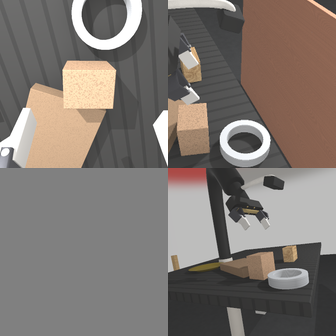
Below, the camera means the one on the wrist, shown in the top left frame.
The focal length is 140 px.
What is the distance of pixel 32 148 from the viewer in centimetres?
28.2

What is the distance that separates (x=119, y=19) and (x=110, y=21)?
0.01 m

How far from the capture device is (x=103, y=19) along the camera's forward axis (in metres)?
0.24

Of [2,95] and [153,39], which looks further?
[2,95]

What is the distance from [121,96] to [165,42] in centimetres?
12.4

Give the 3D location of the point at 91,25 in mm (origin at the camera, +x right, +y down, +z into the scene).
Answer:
(13, -99, 243)

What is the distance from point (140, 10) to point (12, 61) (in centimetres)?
22.8

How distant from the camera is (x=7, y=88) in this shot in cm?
27.5

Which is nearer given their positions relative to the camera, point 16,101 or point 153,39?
point 153,39

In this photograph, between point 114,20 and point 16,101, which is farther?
point 16,101

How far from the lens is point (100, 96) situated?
0.20 m

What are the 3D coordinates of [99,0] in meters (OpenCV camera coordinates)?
(0.024, -0.135, 0.231)

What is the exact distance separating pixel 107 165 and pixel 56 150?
0.452ft

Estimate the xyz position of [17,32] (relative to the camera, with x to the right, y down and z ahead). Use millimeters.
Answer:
(-112, -87, 244)

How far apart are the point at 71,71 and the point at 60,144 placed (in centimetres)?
16.5

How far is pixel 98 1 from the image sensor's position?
0.23 m

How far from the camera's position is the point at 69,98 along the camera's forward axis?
202mm

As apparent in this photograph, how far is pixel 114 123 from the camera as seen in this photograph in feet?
1.00

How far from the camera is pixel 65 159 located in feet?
0.96

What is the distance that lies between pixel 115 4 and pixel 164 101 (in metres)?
0.21

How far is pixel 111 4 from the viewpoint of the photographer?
0.23m
